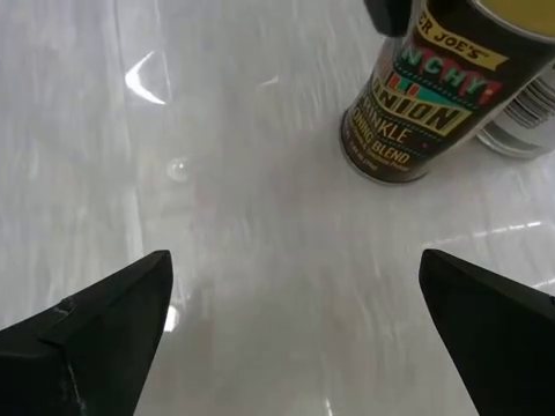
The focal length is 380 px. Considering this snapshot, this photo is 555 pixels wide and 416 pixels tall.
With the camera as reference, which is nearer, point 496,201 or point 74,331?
point 74,331

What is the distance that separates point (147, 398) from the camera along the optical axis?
0.465ft

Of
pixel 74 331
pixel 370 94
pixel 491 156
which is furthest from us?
pixel 491 156

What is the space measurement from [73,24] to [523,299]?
0.22 meters

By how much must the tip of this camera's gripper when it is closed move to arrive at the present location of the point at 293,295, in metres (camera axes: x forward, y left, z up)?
(0.050, 0.002, -0.019)

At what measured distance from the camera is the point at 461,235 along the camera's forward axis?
0.17 m

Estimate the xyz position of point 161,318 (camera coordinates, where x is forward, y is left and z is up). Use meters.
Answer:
(0.096, 0.030, -0.028)

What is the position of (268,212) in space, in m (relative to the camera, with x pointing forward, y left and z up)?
(0.168, 0.004, -0.002)

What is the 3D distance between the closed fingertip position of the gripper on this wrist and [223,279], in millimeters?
59

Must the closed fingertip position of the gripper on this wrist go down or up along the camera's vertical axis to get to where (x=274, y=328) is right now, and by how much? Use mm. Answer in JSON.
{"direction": "down", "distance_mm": 31}

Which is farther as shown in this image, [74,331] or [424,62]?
[424,62]

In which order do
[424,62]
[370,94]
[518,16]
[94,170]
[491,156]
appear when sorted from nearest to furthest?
[518,16], [424,62], [370,94], [94,170], [491,156]

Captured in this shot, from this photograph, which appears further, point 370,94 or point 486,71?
point 370,94

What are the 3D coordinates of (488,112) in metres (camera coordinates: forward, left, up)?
(0.117, -0.066, 0.030)

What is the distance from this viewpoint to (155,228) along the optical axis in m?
0.16

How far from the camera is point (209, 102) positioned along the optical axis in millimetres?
182

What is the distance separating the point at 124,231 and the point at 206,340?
58 millimetres

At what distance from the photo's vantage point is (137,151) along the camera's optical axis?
17.0 centimetres

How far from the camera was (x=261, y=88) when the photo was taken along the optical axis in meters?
0.19

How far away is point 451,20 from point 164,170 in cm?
12.5

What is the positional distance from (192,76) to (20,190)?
0.09 metres

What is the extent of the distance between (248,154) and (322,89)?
5.3 centimetres

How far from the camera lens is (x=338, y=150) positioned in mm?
181

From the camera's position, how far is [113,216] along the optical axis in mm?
161

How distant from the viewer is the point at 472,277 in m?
0.09

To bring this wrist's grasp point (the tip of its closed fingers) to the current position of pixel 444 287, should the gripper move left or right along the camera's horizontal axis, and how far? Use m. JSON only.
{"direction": "right", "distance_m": 0.034}

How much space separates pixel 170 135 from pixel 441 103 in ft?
0.38
